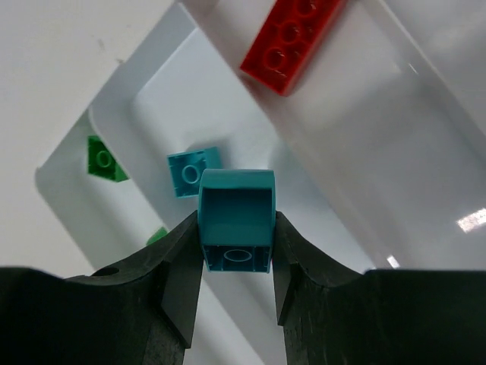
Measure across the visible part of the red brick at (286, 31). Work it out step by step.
Actual size ≈ 3.3 cm
Edge pixels: (266, 19), (315, 49)
Apparent size = sqrt((315 - 266)^2 + (49 - 19)^2) = 57 px
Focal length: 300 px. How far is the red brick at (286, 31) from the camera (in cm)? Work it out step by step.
Distance from the camera = focal length * actual size / apparent size = 300 * 3.3 / 57 = 17.4 cm
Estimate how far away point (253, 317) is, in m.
0.23
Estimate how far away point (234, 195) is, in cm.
12.7
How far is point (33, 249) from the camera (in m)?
0.33
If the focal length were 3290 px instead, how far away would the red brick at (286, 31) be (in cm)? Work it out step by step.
Distance from the camera = focal length * actual size / apparent size = 3290 * 3.3 / 57 = 190.5 cm
